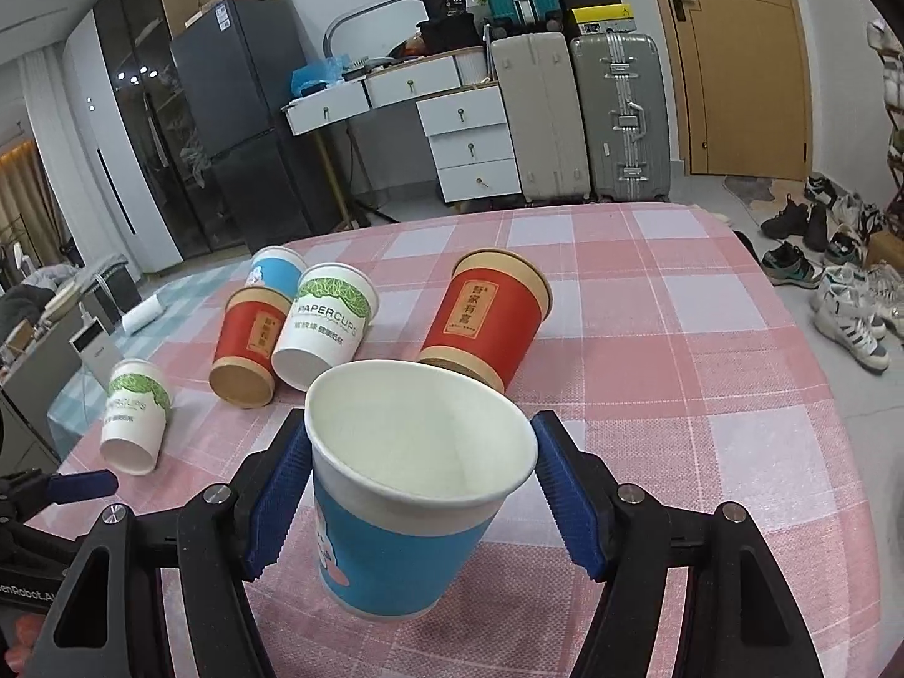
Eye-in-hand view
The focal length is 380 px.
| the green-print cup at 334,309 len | 102 millimeters. |
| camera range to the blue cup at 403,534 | 84 millimeters. |
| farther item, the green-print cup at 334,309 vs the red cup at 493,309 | The green-print cup. |
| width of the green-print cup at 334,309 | 58 millimeters. |
